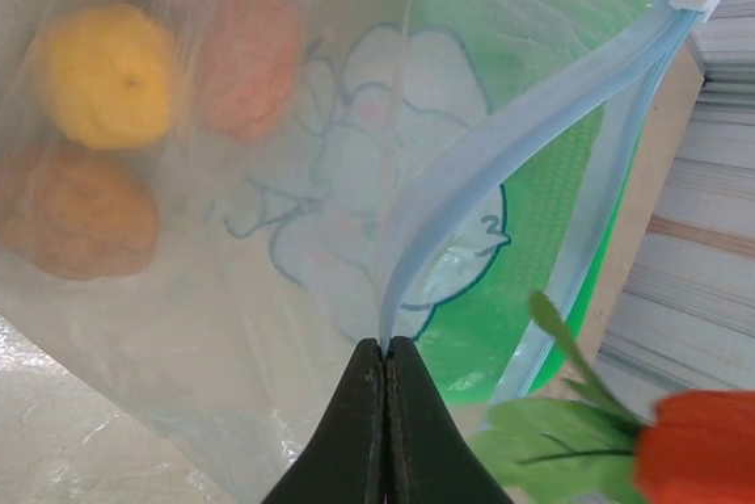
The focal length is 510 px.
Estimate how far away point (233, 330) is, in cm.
34.4
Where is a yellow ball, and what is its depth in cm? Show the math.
Position in the image: (106, 58)
Endpoints: (106, 7), (106, 148)
Apparent span = 148 - 7 = 141 px
Real span: about 7.6 cm
Depth = focal length * real span / apparent span = 510 * 7.6 / 141 = 27.5 cm
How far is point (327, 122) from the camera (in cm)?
34.9
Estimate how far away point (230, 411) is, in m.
0.349
